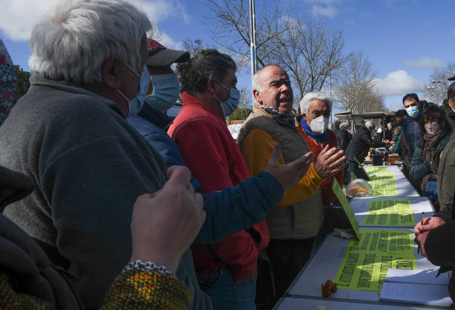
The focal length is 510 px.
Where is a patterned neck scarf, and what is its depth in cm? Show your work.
Location: (430, 154)
Endpoints: (423, 190), (435, 132)
Span in pixels = sqrt((435 - 423)**2 + (190 - 132)**2) = 59 px
Real span ~ 47.1 cm
Distance from the camera = focal length * real span / span in pixels = 510 * 47.1 / 59 = 407.1 cm
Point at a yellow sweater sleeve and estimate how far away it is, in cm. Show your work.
Location: (259, 162)
Endpoints: (245, 139), (312, 195)
Span in pixels = sqrt((312 - 245)**2 + (195 - 139)**2) = 87 px
Real span ~ 42.4 cm
Distance from the camera = focal length * real span / span in pixels = 510 * 42.4 / 87 = 248.6 cm
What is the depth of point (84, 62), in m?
1.38
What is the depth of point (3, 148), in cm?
128.9
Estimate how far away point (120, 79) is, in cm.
149.3
